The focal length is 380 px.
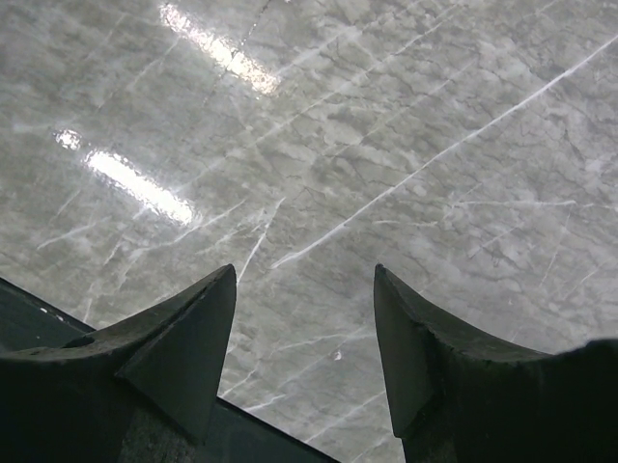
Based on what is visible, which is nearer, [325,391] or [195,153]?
[195,153]

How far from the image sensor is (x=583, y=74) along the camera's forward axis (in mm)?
262

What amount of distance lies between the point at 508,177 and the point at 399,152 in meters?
0.08

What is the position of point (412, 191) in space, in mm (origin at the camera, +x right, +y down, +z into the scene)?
(67, -27, 265)

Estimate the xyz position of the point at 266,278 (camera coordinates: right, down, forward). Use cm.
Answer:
(-3.5, 3.4, 26.5)

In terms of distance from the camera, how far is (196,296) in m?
0.11

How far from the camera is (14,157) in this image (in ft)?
0.78

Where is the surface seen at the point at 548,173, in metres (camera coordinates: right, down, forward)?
(0.168, -0.041, 0.272)

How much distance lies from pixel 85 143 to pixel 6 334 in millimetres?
140

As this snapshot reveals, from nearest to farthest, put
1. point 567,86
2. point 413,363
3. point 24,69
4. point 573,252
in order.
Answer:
1. point 413,363
2. point 24,69
3. point 567,86
4. point 573,252

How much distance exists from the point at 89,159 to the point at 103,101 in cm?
3.8

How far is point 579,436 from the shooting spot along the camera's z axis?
0.04 metres

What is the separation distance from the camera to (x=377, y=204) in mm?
264

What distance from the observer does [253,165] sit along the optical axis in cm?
25.2

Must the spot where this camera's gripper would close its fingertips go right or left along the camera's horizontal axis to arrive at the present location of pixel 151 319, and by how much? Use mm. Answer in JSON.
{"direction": "left", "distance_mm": 35}

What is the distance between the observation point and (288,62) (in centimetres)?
24.3

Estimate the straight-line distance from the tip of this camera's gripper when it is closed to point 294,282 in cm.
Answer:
12.0

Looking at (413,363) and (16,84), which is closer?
(413,363)

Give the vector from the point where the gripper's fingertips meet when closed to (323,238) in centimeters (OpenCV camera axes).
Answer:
(1.0, -1.2, 11.5)

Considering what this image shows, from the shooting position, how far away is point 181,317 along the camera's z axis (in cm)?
9.3

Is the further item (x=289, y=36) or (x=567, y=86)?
(x=567, y=86)

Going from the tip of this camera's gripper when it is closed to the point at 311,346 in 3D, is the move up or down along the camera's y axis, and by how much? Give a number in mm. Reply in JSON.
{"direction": "down", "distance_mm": 67}

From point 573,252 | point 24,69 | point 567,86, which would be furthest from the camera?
point 573,252

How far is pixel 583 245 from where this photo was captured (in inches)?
11.17

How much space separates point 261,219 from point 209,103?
3.22 inches

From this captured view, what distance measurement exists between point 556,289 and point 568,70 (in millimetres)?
159

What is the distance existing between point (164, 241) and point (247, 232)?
0.06 metres
